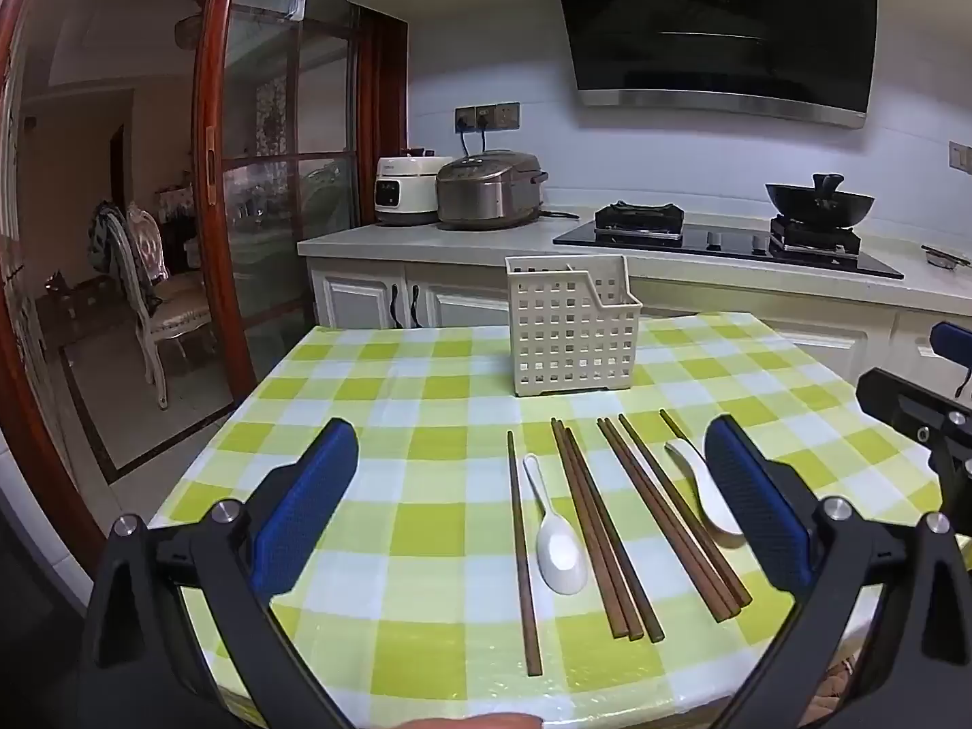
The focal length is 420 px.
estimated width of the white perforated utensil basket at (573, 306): 14.3 centimetres
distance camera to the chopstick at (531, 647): 19.1 centimetres
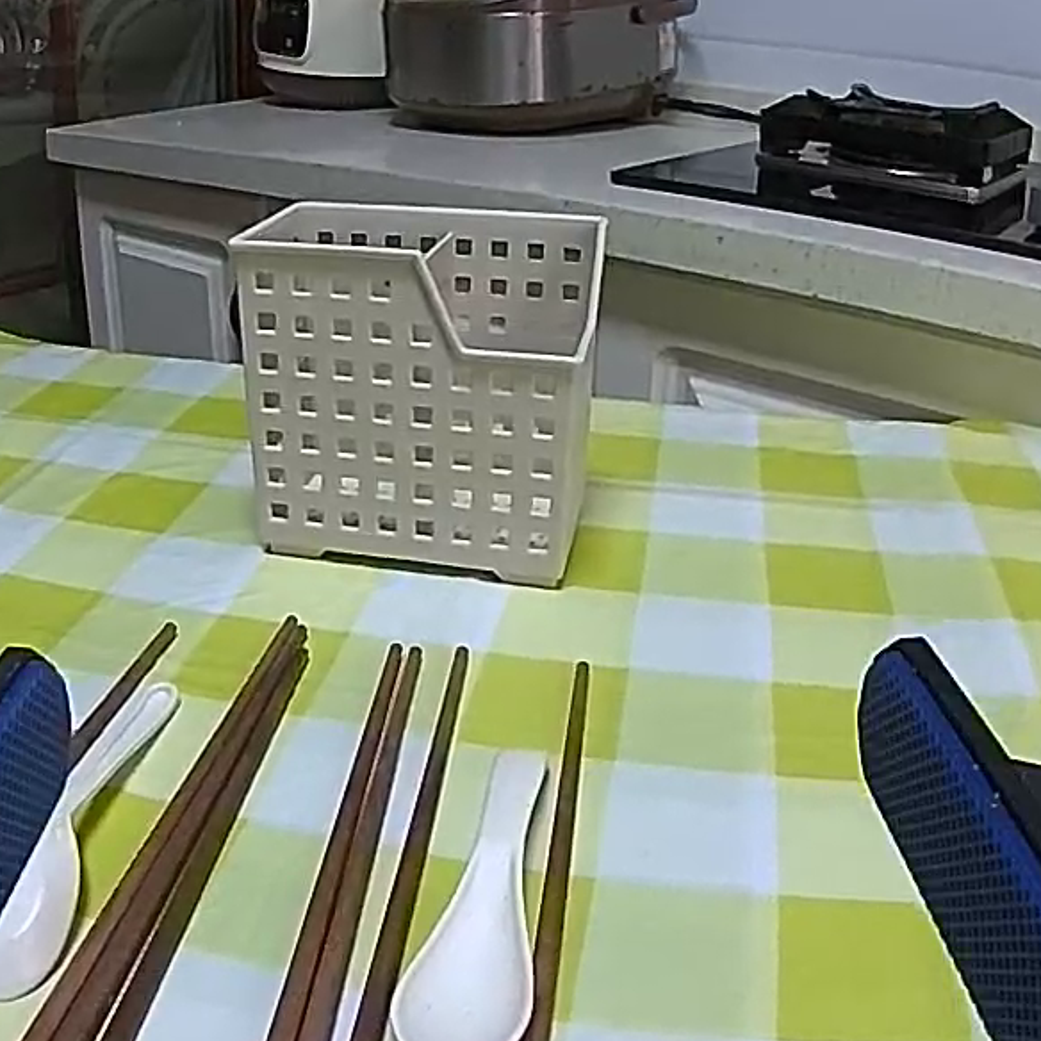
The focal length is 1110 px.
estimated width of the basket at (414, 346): 14.7 centimetres
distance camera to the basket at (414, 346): 44.9 centimetres
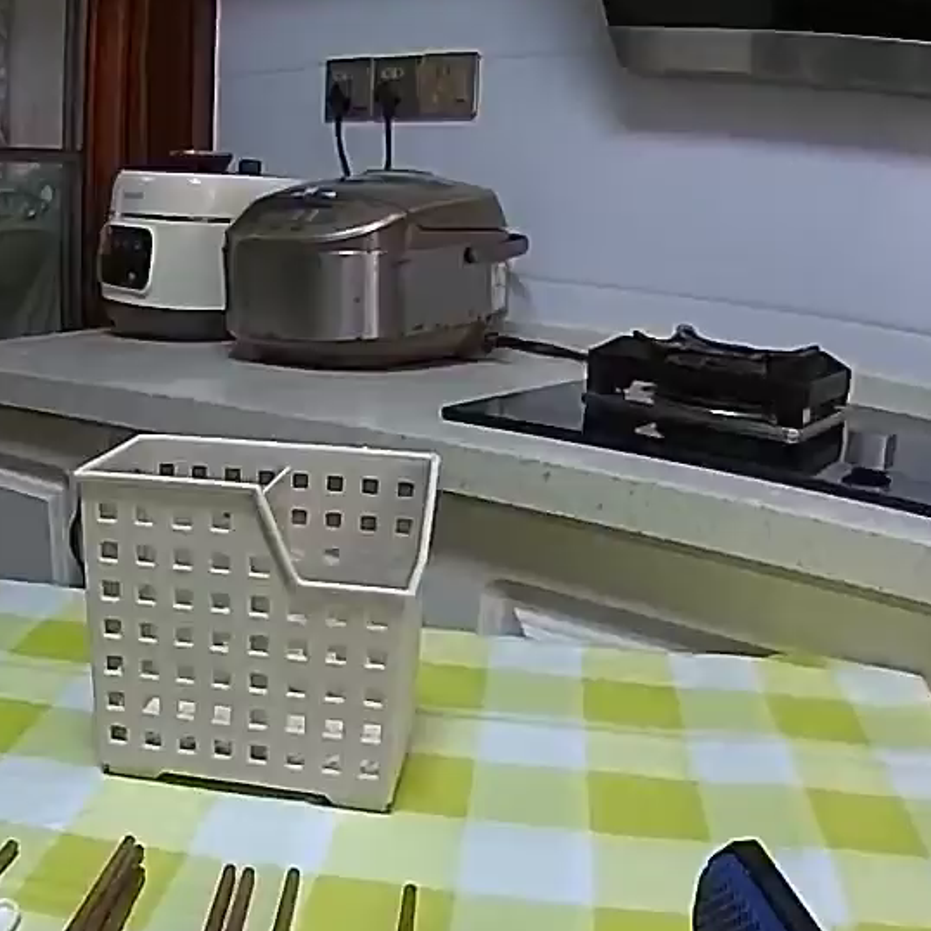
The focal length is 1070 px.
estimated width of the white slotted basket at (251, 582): 14.7 centimetres
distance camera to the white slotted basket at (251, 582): 45.1 centimetres
